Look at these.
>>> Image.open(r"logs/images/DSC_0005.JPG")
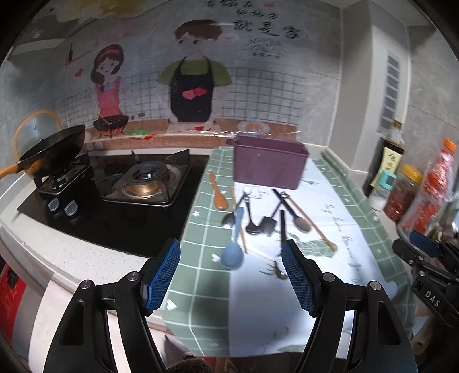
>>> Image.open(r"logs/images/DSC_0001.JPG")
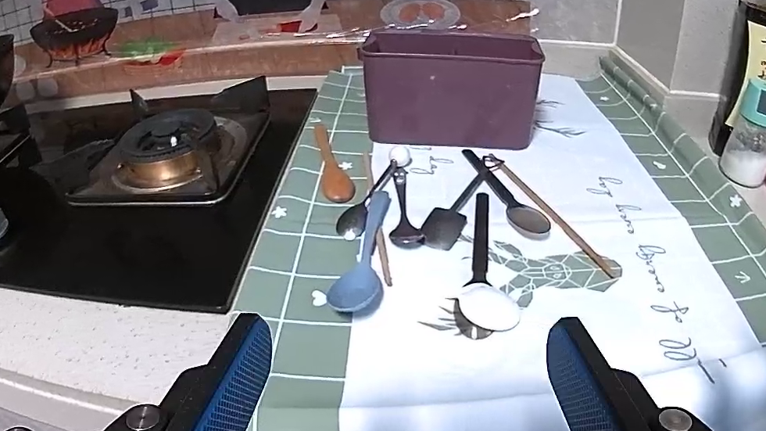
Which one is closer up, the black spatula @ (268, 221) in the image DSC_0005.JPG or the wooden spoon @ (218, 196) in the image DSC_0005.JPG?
The black spatula
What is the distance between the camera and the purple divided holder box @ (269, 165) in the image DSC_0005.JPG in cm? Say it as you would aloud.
Forty-two centimetres
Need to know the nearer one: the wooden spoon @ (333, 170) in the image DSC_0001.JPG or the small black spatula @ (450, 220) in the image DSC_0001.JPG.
The small black spatula
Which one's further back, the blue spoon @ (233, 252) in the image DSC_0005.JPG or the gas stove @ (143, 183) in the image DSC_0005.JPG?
The gas stove
